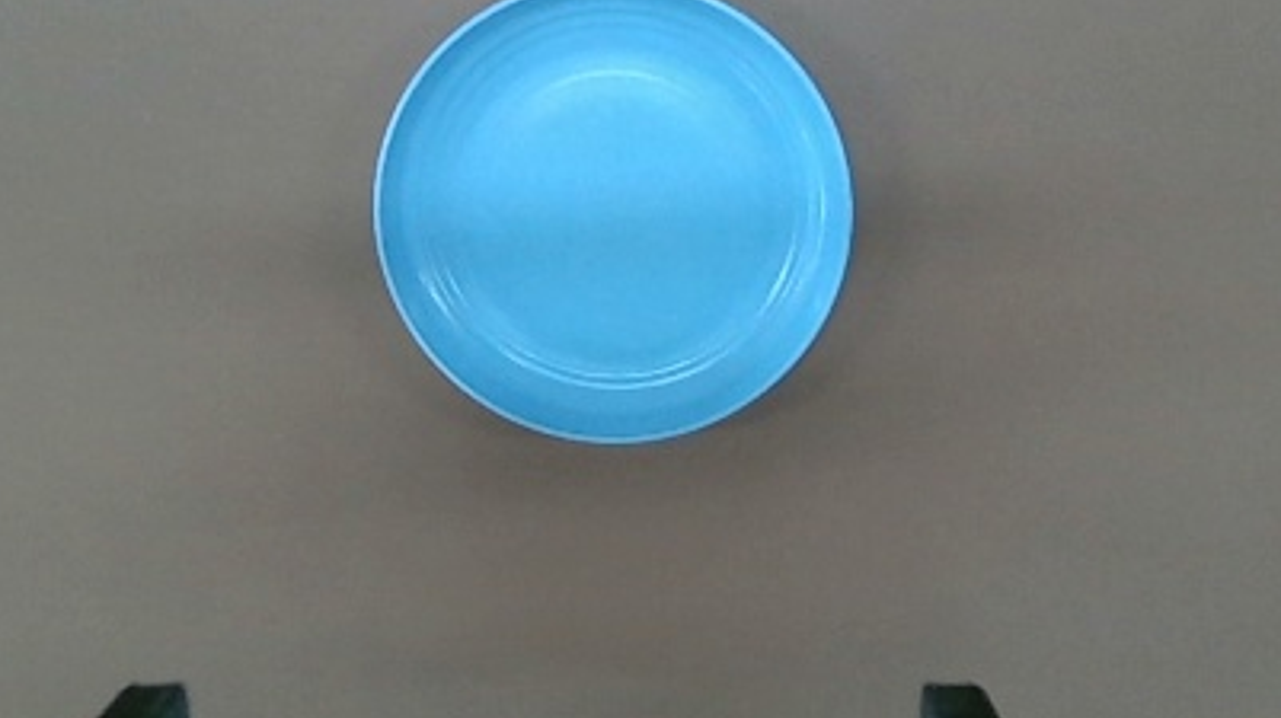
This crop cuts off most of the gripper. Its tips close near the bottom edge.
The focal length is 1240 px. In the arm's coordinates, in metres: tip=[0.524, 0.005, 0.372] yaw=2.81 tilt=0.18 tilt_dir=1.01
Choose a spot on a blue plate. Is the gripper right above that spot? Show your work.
Blue plate: at (614, 189)
Where the gripper would land: (645, 164)
Offset right in the image ≈ -0.014 m
Offset up in the image ≈ -0.010 m
Image right, in the arm's axes = (cos(yaw), sin(yaw)) = (cos(2.81), sin(2.81)) = (-0.946, 0.326)
Image up, in the arm's axes = (-sin(yaw), cos(yaw)) = (-0.326, -0.946)
Move = offset right × image right + offset up × image up = -0.014 × (-0.946, 0.326) + (-0.010) × (-0.326, -0.946) = (0.017, 0.005) m
Target = tip + move = (0.524, 0.005) + (0.017, 0.005) = (0.541, 0.010) m
Distance to move = √(0.017² + 0.005²) = 0.018 m
Lined up (within 0.02 m)? 0.018 < 0.02, so yes
